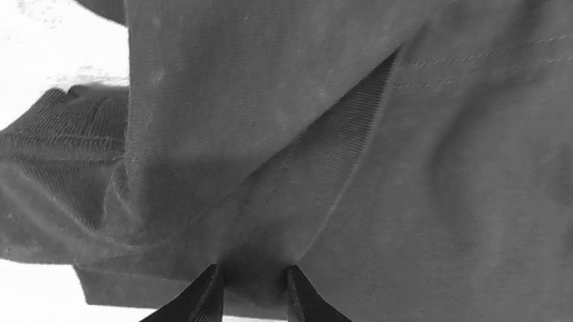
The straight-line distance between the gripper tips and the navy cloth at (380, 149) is 59 millimetres.
